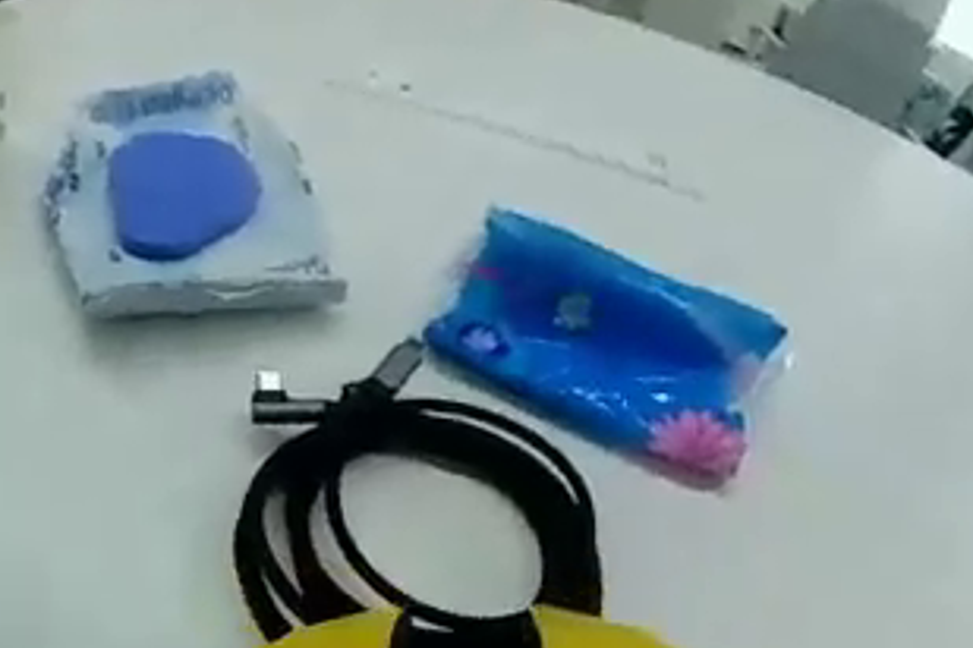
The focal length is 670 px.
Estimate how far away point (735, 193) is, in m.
0.465
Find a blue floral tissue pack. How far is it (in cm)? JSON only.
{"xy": [177, 199], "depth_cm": 28.5}
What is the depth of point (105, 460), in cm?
18.8
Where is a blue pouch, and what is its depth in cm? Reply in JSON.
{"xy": [631, 357], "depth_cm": 26.2}
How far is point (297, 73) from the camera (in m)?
0.466
